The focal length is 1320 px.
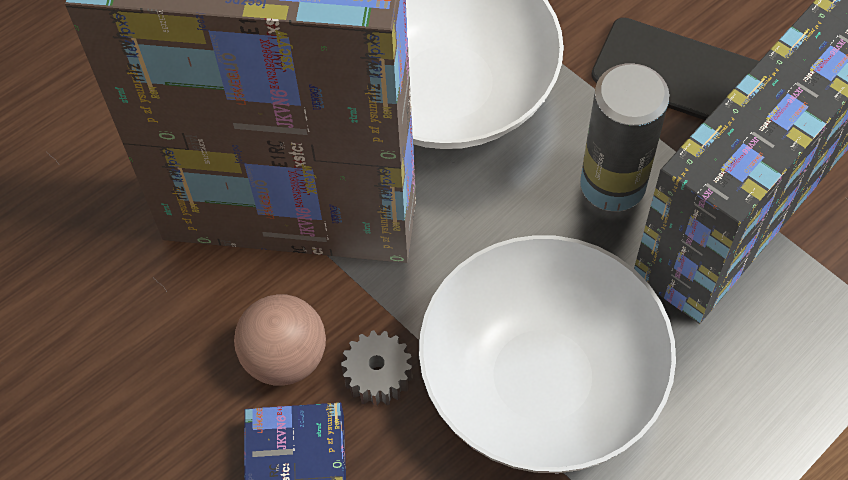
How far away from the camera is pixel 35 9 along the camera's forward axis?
115.7 centimetres

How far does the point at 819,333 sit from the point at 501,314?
241 mm

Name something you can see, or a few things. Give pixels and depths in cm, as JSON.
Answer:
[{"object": "ball", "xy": [280, 339], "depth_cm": 93.5}]

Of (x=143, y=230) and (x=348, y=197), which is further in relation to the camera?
(x=143, y=230)

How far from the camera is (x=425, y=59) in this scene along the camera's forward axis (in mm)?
1118

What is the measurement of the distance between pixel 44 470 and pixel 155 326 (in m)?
0.134

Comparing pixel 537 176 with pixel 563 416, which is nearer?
pixel 563 416

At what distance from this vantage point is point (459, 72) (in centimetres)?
111.1

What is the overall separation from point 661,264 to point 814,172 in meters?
0.139

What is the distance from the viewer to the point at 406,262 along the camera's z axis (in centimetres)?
103.1

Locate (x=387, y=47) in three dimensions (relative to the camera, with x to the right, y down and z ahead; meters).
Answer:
(-0.022, -0.114, 0.783)

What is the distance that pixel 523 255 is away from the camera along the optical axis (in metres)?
0.989

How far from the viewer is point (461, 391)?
966mm

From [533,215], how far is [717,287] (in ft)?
0.542

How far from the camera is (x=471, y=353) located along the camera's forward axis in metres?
0.986

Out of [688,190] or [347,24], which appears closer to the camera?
[347,24]

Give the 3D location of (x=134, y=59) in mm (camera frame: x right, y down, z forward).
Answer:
(-181, -113, 825)

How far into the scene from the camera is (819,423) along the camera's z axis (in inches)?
37.94
